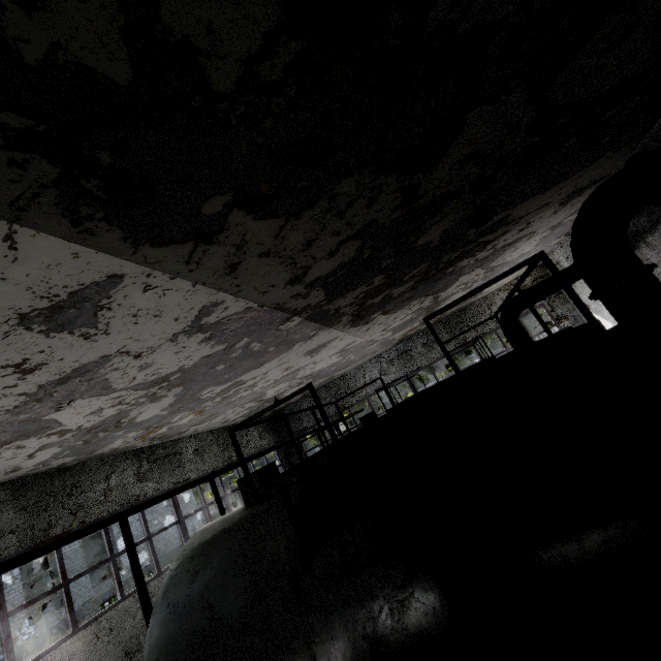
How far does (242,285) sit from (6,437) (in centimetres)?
578

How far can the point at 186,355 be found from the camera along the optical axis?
22.9 feet

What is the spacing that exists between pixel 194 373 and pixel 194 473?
27.3ft

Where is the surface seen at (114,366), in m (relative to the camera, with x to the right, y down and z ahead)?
(-3.88, 0.64, 5.92)

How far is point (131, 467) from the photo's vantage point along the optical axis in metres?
12.0

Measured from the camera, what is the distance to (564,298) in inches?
659

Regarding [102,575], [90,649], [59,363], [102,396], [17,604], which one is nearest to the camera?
[59,363]

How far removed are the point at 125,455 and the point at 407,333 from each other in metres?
13.5

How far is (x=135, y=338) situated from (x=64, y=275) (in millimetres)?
1992

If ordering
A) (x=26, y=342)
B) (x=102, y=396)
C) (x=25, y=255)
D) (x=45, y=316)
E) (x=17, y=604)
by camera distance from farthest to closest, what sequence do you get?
(x=17, y=604), (x=102, y=396), (x=26, y=342), (x=45, y=316), (x=25, y=255)

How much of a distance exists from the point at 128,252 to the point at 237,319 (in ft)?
9.61

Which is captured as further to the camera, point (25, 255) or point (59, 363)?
point (59, 363)

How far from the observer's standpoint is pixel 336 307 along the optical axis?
8.58 m

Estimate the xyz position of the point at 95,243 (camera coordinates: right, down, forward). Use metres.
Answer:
(-2.42, -0.90, 3.40)

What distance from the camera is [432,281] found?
418 inches

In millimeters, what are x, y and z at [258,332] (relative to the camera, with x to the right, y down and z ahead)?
(-1661, 36, 7648)

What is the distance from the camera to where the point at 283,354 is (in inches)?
405

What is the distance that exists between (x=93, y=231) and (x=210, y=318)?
9.27 ft

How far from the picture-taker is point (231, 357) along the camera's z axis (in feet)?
27.5

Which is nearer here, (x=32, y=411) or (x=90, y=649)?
(x=32, y=411)

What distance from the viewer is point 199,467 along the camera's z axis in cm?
1462

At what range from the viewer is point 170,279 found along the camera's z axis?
448 cm

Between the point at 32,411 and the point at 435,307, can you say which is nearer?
the point at 32,411
